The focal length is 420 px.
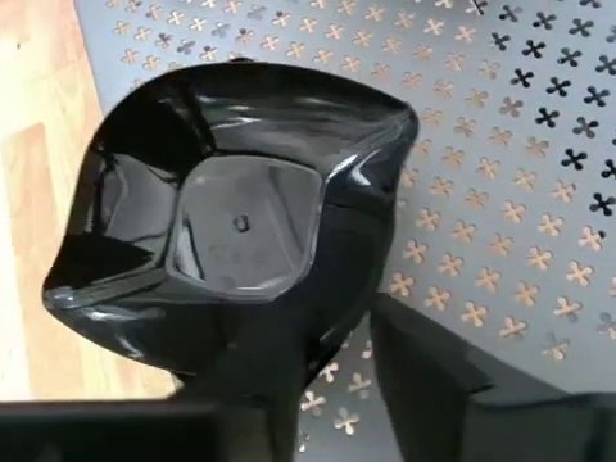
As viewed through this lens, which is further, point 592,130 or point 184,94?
point 592,130

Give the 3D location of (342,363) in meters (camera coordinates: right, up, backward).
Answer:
(0.022, -0.088, -0.275)

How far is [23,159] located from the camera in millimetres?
361

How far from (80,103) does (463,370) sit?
40.1cm

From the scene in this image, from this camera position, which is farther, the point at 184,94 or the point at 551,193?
the point at 551,193

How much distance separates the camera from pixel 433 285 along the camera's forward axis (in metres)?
0.277

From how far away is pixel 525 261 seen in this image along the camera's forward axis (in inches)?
10.66

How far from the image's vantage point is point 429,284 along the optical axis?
277mm

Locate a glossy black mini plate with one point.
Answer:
[231, 238]

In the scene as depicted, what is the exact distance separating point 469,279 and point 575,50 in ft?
0.595

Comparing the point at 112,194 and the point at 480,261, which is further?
the point at 480,261

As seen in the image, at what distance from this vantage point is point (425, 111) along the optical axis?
308 mm

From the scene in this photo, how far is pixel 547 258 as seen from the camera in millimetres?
269

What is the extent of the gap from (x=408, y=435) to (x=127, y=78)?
0.376m

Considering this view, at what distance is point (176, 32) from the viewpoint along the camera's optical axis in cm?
36.4

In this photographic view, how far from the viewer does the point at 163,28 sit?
1.207 feet

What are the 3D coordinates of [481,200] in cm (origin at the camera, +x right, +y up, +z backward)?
(11.7, 2.0, -28.5)

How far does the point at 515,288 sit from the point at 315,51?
0.230 metres
